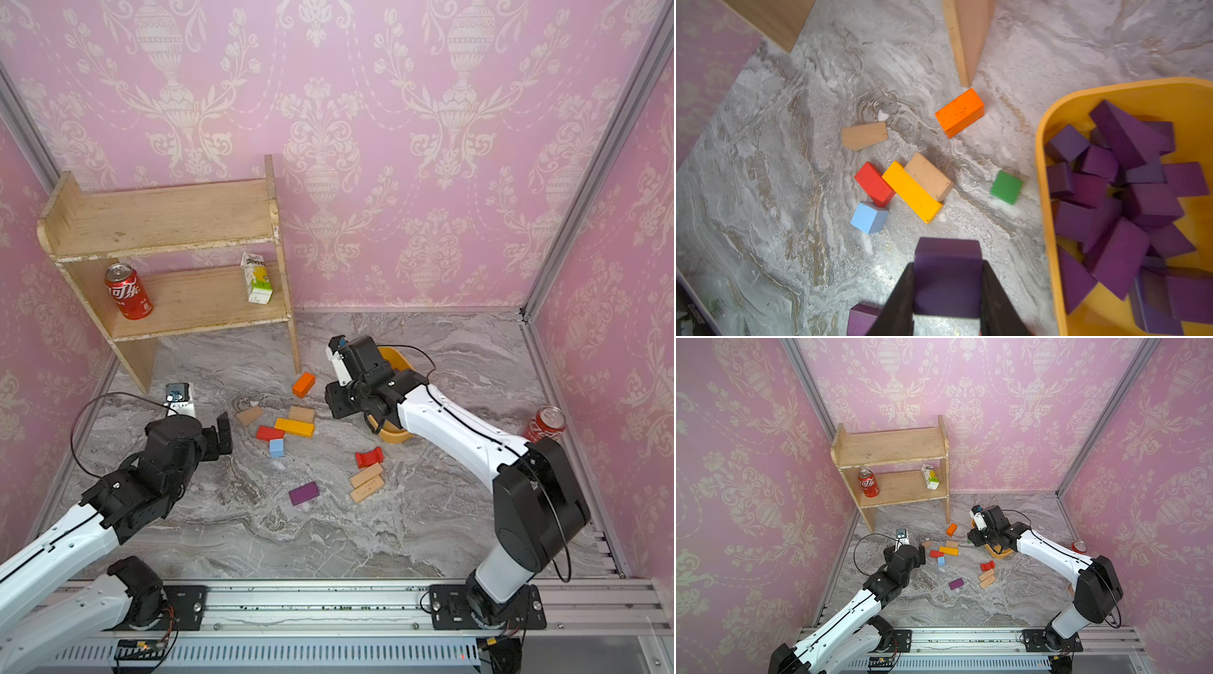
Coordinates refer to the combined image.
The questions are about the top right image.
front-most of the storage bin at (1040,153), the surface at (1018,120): the storage bin at (1040,153)
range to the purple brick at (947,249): 8.7cm
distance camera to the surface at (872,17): 35.5cm
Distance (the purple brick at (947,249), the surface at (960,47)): 19.9cm
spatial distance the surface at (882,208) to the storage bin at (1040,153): 20.4cm
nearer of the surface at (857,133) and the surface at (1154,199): the surface at (1154,199)
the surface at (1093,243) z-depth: 19.0cm
